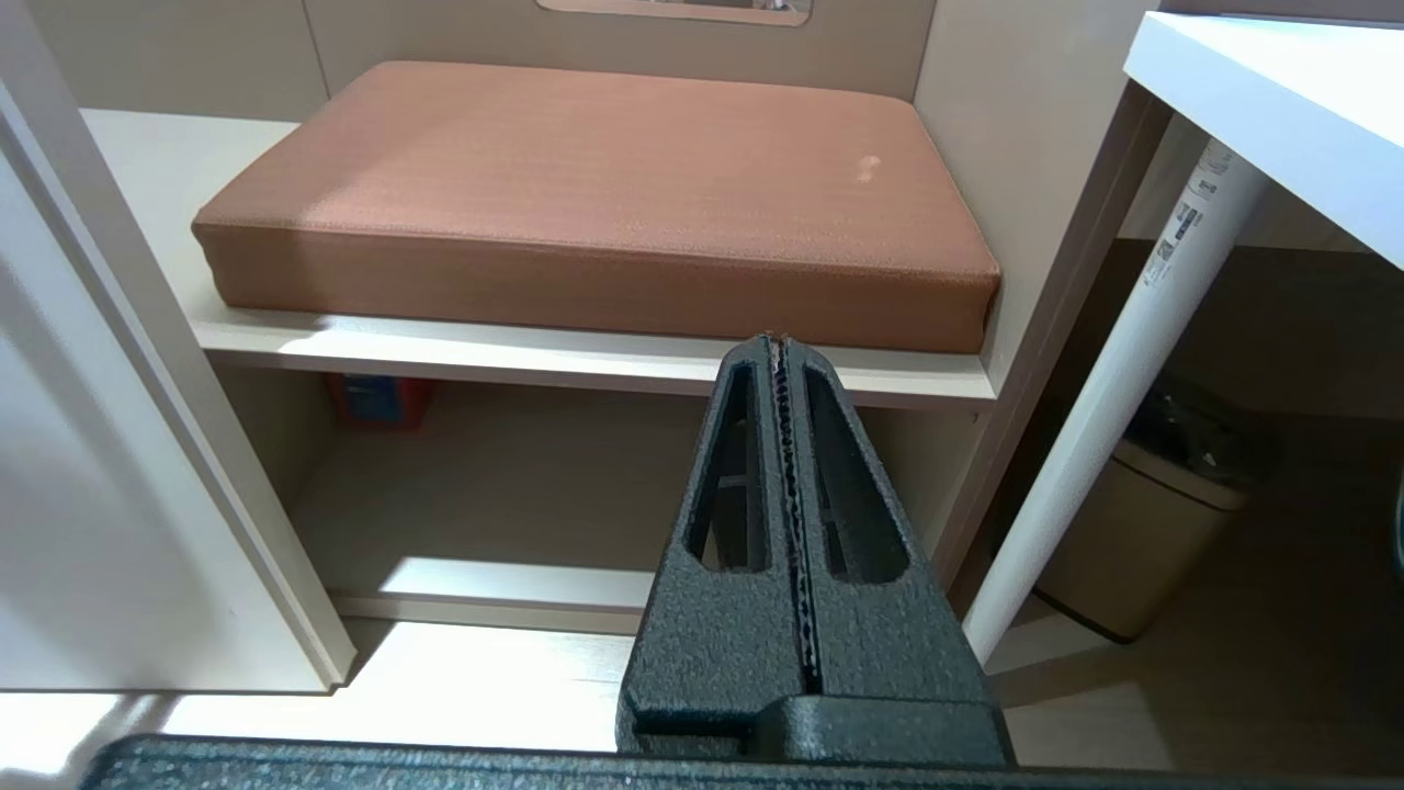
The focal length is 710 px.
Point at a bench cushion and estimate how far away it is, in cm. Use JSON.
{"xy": [604, 187], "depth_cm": 64.7}
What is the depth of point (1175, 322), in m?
0.451
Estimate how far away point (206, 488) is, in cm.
57.4
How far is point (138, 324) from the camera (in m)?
0.481
